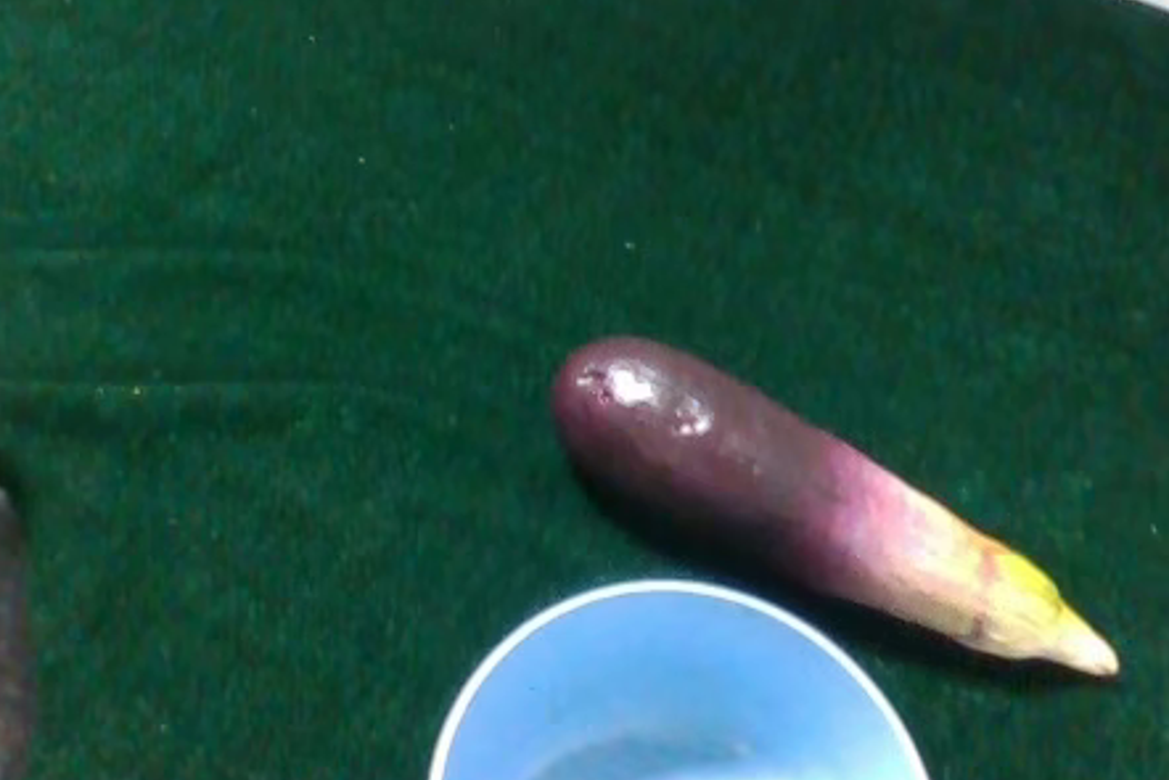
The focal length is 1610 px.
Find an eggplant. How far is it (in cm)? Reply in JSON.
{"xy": [800, 495], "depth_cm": 44.6}
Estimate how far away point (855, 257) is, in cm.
56.2
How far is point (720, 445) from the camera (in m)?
0.45
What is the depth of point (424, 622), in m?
0.45
